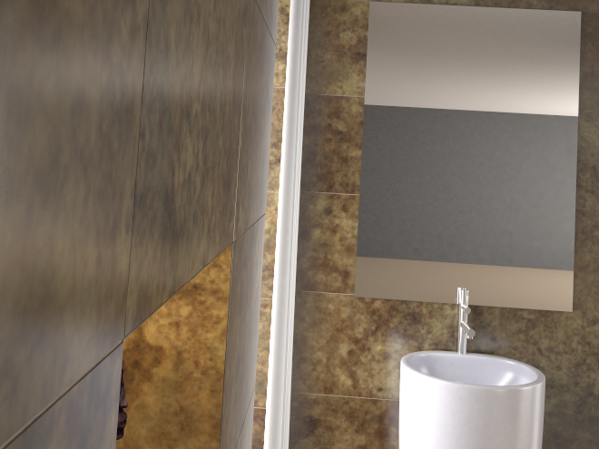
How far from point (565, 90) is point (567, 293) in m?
0.72

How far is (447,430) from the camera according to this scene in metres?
2.50

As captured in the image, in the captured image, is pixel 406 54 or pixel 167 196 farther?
pixel 406 54

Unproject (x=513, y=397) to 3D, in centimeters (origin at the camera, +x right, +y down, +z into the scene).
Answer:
(64, 51, 248)

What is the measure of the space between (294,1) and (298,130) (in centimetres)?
32

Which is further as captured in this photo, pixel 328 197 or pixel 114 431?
pixel 328 197

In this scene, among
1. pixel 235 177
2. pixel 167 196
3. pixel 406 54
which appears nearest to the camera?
pixel 167 196

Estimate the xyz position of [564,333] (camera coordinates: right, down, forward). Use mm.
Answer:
(933, 373, 2889)

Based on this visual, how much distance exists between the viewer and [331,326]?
2.91 m

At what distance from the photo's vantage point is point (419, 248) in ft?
9.43

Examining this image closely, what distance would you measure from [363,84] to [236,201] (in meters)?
1.83

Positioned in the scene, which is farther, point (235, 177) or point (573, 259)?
point (573, 259)

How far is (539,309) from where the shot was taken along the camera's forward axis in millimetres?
2884

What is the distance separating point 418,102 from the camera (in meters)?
2.83

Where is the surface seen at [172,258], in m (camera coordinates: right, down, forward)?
(-0.10, 0.03, 0.66)

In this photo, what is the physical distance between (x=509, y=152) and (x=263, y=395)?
120cm

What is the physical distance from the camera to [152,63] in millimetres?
521

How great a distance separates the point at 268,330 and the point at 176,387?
161 centimetres

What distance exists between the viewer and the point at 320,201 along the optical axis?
2.88 metres

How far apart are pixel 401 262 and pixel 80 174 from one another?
2.54 meters

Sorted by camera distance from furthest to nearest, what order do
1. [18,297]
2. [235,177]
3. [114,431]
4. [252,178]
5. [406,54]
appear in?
[406,54] > [252,178] > [235,177] > [114,431] > [18,297]

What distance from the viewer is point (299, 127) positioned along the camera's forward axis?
1917 millimetres

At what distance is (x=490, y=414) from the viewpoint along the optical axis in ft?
8.10
